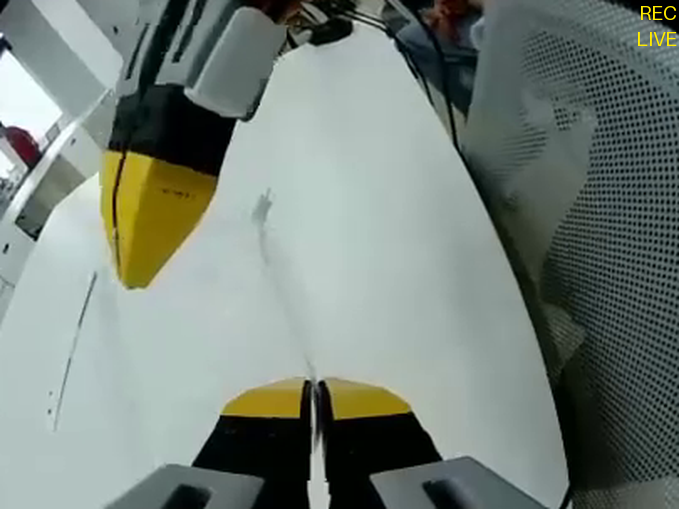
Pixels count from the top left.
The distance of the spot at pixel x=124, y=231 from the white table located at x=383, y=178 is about 28.1 cm.
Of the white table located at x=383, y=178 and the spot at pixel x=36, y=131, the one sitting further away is the spot at pixel x=36, y=131.
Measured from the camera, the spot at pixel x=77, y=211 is 77.8 cm away.
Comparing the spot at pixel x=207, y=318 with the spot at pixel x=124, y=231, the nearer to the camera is the spot at pixel x=124, y=231.
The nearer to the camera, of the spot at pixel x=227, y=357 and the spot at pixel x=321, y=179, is the spot at pixel x=227, y=357.
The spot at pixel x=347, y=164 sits 38.0 cm from the camera.
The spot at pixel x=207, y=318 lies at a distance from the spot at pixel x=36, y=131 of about 572.3 cm.
